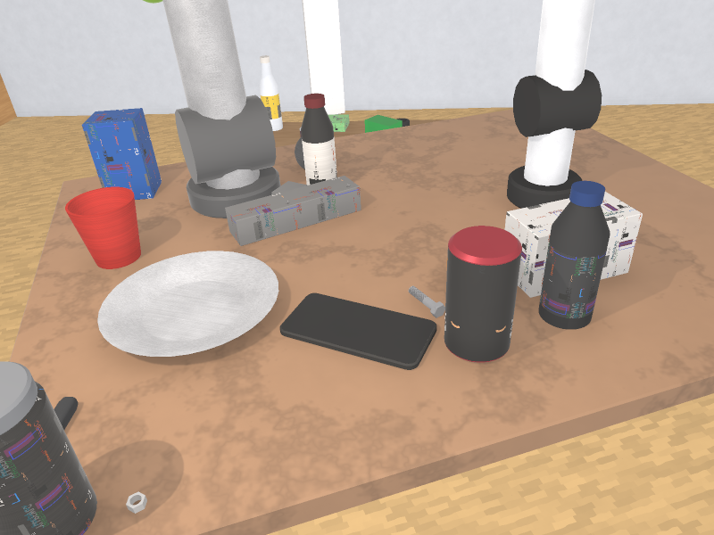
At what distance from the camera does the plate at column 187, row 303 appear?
662 mm.
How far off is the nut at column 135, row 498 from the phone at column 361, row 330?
261 mm.
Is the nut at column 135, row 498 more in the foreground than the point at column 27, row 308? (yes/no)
Yes.
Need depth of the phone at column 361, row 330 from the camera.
598 mm.
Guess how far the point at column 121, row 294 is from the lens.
662 mm.
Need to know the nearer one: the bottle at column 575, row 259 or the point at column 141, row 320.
The bottle at column 575, row 259.
